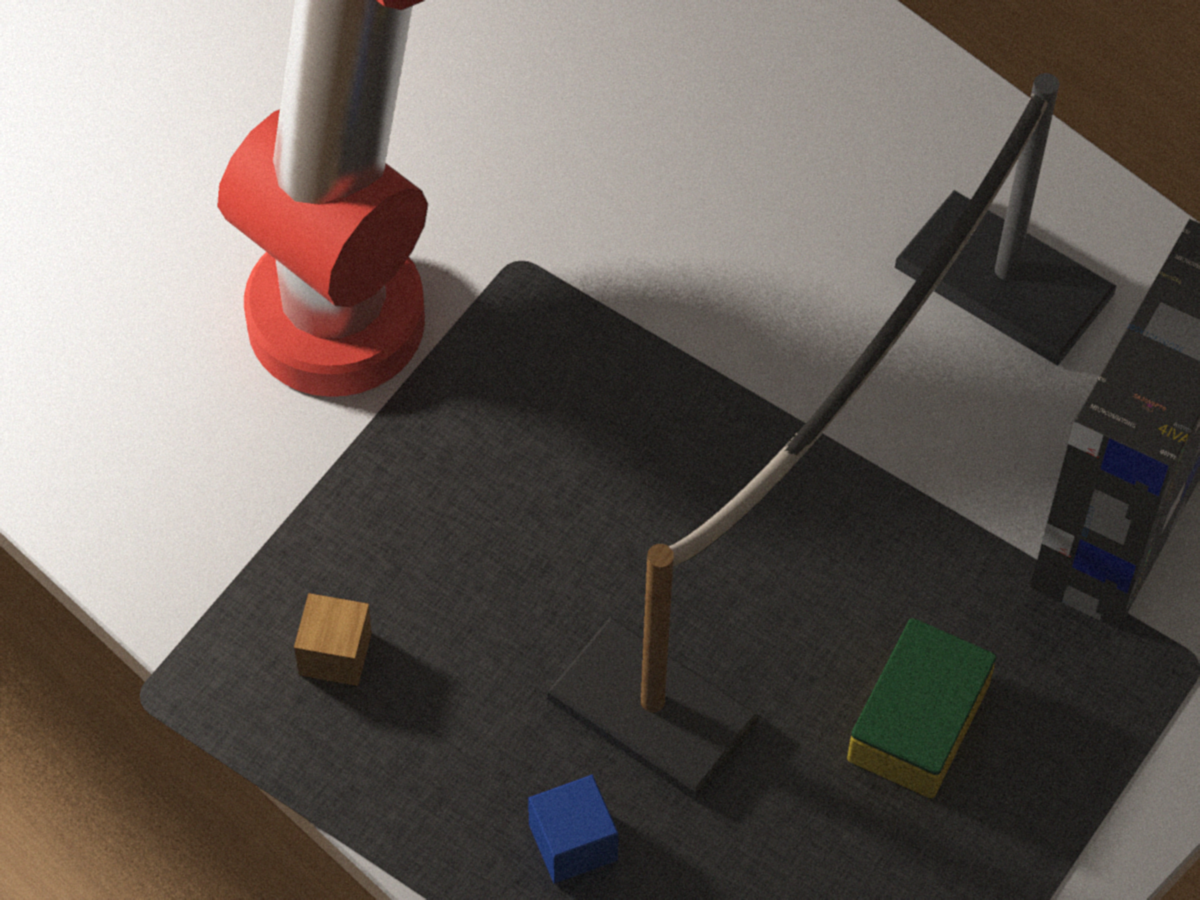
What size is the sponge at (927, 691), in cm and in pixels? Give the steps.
Physical span ≈ 9.5 cm
Endpoints: (886, 778), (955, 636)
Span in the image = √((955 - 886)² + (778 - 636)²) = 158 px
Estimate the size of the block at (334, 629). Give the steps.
Physical span ≈ 5.0 cm
Endpoints: (325, 679), (340, 599)
Span in the image = √((340 - 325)² + (679 - 599)²) = 81 px
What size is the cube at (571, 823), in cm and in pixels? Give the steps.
Physical span ≈ 5.3 cm
Endpoints: (558, 787), (589, 870)
Span in the image = √((589 - 558)² + (870 - 787)²) = 89 px
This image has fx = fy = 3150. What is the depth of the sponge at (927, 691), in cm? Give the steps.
Distance = focal length × physical span / span in the image = 3150 × 9.5 / 158 = 189.4 cm
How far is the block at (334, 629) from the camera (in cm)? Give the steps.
Distance = focal length × physical span / span in the image = 3150 × 5.0 / 81 = 194.4 cm
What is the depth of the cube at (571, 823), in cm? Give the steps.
Distance = focal length × physical span / span in the image = 3150 × 5.3 / 89 = 187.6 cm
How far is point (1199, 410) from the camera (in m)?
1.786
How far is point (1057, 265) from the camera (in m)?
2.058
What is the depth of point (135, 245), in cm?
207.9
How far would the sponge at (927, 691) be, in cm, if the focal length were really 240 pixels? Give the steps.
Distance = focal length × physical span / span in the image = 240 × 9.5 / 158 = 14.4 cm
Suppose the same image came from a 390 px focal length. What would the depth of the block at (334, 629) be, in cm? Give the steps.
Distance = focal length × physical span / span in the image = 390 × 5.0 / 81 = 24.1 cm
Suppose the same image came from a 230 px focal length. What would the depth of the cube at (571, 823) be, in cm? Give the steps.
Distance = focal length × physical span / span in the image = 230 × 5.3 / 89 = 13.7 cm
